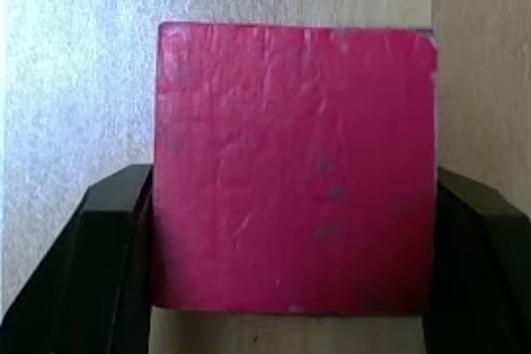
Would you say the red block is wider than 2 cm? Format: JSON
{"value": true}
